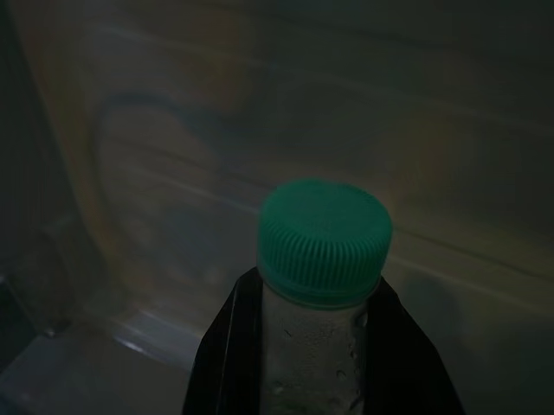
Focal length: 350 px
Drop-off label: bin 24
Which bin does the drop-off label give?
Bin 24

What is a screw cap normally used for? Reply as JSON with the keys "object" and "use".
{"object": "screw cap", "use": "closing a bottle so its contents don't spill"}

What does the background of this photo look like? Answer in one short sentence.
It is a dim, blurry, greyish surface with long parallel ridges or lines running across it.

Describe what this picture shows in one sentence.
A bottle with a green ribbed cap is held between two dark gripper fingers in a dimly lit, blurry setting.

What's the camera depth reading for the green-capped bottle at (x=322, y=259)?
About 2.7 inches.

